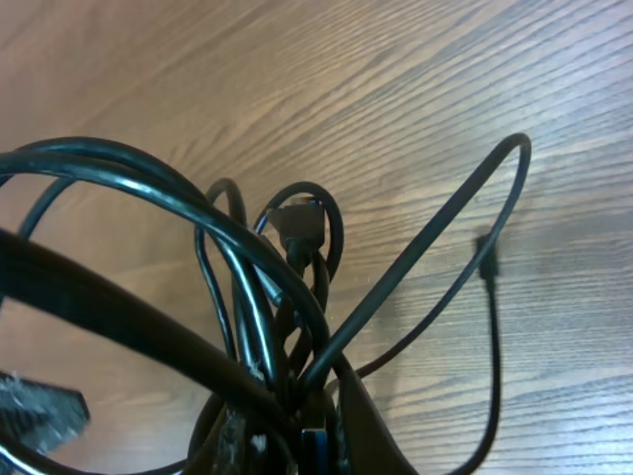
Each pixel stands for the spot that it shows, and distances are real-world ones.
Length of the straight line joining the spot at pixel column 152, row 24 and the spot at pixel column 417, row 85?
0.323 metres
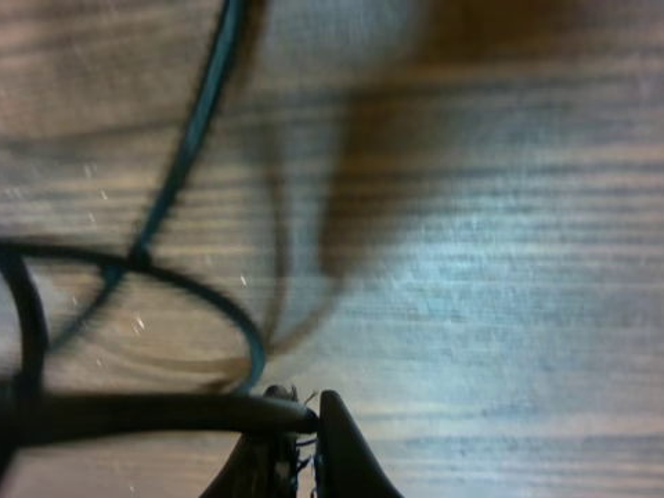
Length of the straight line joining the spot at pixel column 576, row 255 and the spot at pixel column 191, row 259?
0.089 metres
